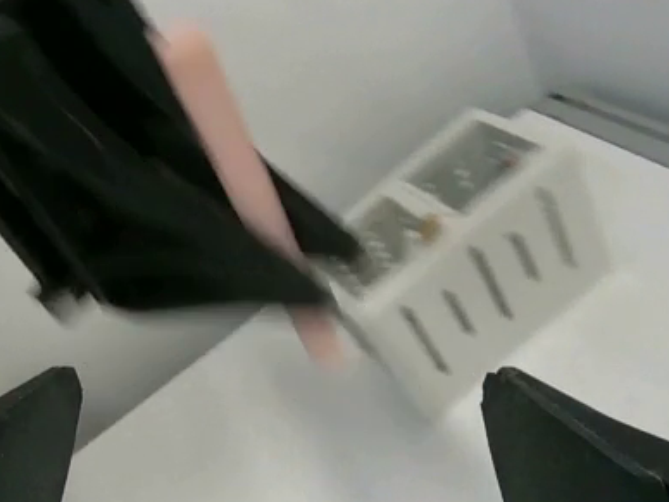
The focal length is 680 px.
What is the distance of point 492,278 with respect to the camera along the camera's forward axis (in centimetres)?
48.2

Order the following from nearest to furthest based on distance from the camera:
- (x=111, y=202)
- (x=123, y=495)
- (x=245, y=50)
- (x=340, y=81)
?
(x=111, y=202), (x=123, y=495), (x=245, y=50), (x=340, y=81)

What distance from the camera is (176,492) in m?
0.588

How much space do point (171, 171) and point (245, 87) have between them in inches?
21.08

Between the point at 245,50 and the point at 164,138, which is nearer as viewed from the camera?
the point at 164,138

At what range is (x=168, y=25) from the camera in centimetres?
65.5

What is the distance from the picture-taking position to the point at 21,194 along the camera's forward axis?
0.644 ft

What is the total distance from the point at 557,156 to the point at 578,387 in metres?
0.161

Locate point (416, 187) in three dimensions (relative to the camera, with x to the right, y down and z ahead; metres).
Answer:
(0.062, -0.049, 0.533)

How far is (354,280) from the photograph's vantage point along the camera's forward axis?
0.546 m

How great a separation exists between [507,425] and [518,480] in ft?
0.036

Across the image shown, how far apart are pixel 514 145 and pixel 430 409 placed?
205 mm

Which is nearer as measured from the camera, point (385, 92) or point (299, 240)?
point (299, 240)

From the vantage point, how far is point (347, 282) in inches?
21.40

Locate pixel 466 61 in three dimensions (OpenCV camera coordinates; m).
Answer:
(0.151, -0.218, 0.805)

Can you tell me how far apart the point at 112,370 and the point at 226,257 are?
0.647 meters

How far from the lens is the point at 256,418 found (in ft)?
1.995

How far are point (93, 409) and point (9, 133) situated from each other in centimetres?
68.8

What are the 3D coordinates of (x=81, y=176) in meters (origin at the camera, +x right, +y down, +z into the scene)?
(-0.070, -0.020, 0.185)

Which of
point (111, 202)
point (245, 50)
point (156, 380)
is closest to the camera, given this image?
point (111, 202)

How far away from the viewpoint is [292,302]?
0.205 m

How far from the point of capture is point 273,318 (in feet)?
2.290

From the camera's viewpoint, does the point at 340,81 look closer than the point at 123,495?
No
